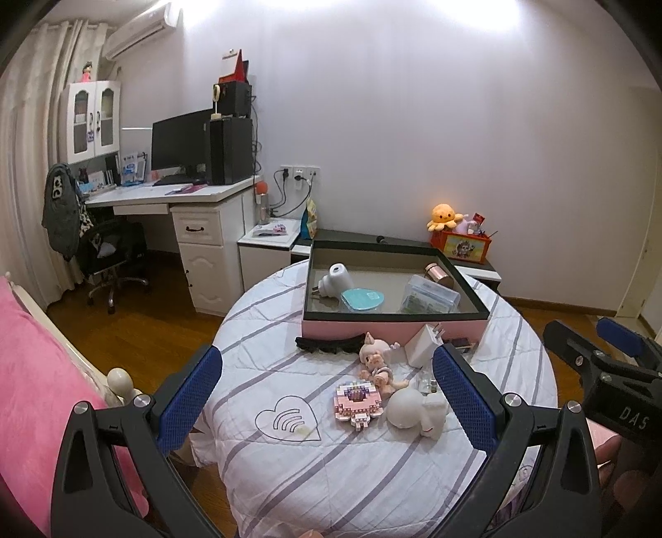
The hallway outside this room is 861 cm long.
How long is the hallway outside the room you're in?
The hallway is 861 cm long.
Could you check which is nearer to the camera, the black comb near (327, 342) or the round striped table near (372, 475)?
round striped table
Any idea how far the black comb near (327, 342) is from the monitor near (178, 144) (centimeters)? Roughly is fine. Leave out the unit.
163
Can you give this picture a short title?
Small Items on a Quilted Cover
Please compare the point at (354, 92) and the white charger near (423, 338) and say which is nearer to the camera.
white charger near (423, 338)
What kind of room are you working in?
A bedroom
The small doll near (377, 361) — depth (centimeters)? Roughly is fine. Leave out the unit.
28
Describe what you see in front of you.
A gripper with blue pads is held over a white striped quilted surface with an open box, small toys and other little items, with a desk, a monitor and a pink bed in the background.
